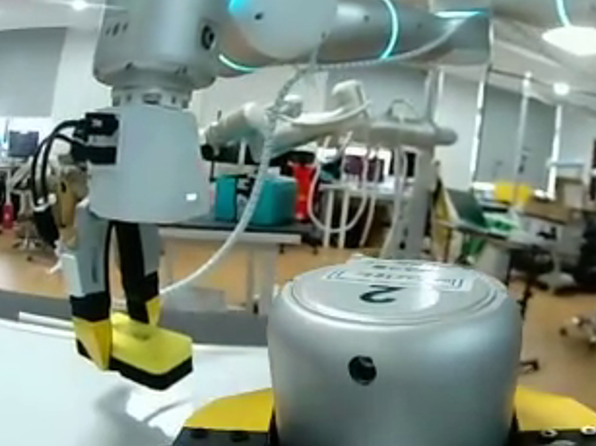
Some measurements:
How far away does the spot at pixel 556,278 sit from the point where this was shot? Looks like 3.354 m.
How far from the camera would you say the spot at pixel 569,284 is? 3.329 m or so.
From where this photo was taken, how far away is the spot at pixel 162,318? 0.522 m from the camera.
